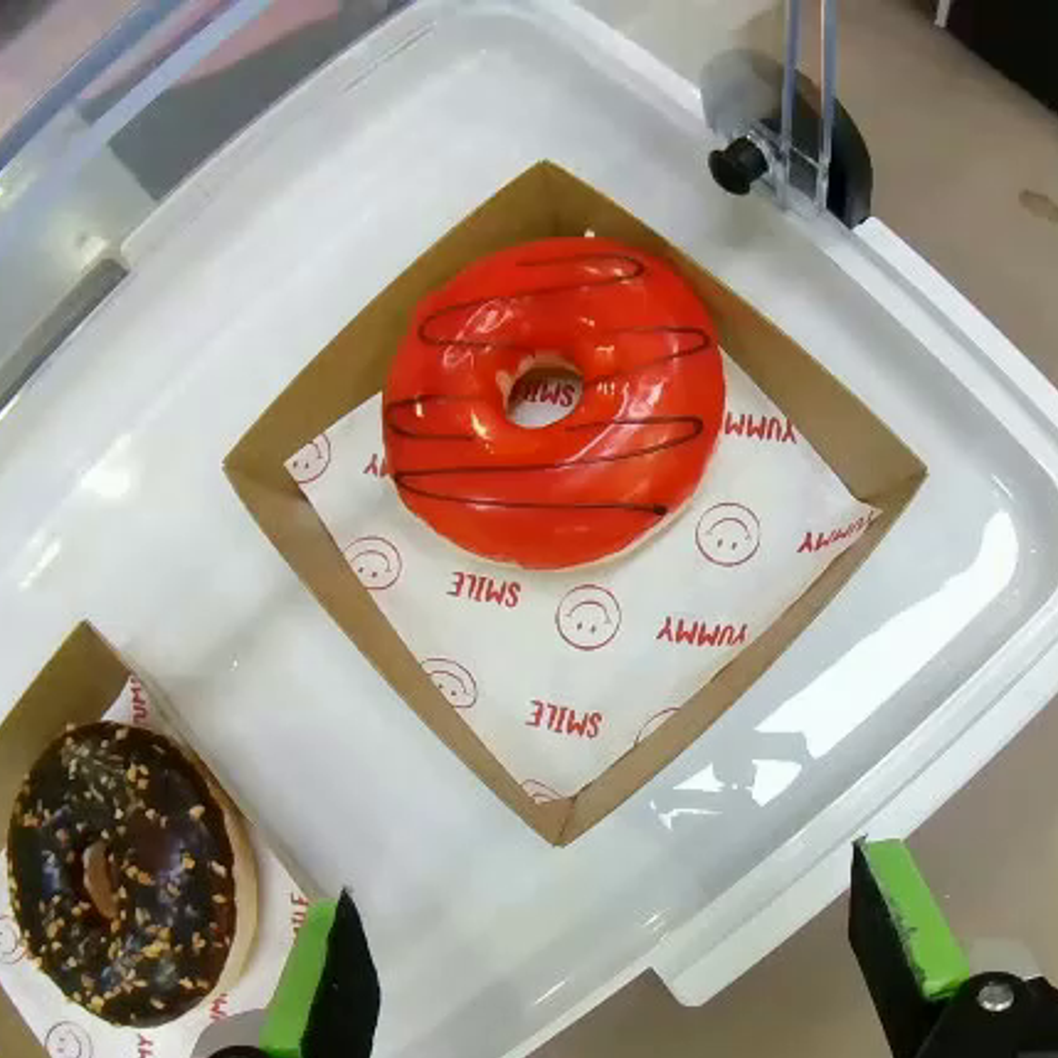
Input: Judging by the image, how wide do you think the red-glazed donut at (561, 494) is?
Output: approximately 0.085m
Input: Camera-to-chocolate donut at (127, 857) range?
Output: approximately 0.217m
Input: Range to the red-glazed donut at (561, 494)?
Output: approximately 0.216m
